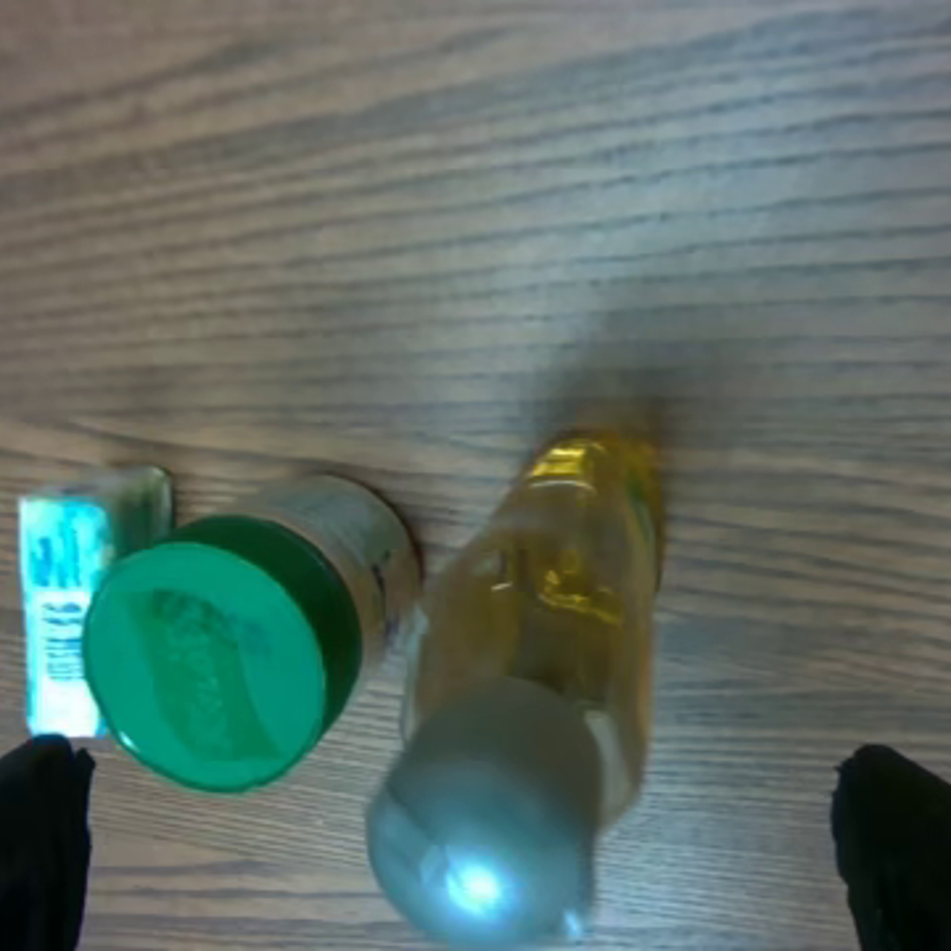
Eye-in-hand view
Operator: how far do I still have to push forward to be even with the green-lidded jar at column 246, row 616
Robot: 96 millimeters.
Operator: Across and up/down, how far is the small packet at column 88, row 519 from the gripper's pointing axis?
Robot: 115 millimeters to the left, then 44 millimeters down.
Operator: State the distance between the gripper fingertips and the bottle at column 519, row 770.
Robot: 18 millimeters.
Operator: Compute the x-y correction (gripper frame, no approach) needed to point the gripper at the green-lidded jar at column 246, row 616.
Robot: 56 millimeters to the left, then 43 millimeters down.
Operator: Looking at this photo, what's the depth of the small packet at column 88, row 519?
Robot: 247 millimeters.
